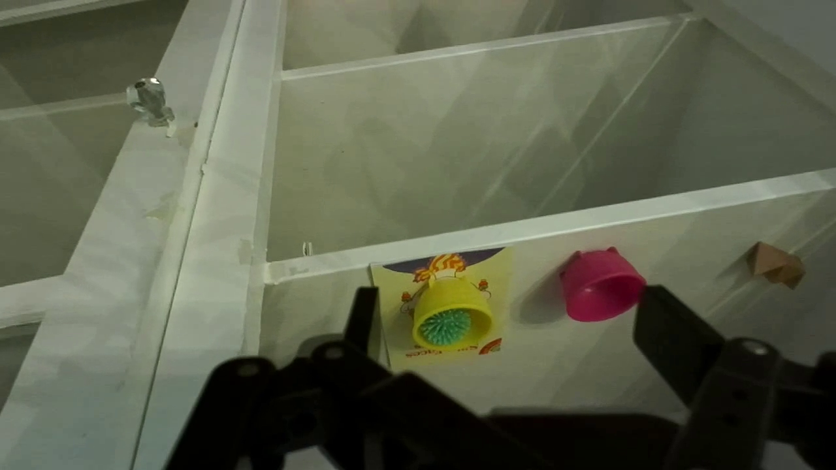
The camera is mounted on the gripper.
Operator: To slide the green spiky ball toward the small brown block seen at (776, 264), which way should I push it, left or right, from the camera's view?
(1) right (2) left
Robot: 1
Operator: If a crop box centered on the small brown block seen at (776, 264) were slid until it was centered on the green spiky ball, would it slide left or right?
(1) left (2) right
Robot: 1
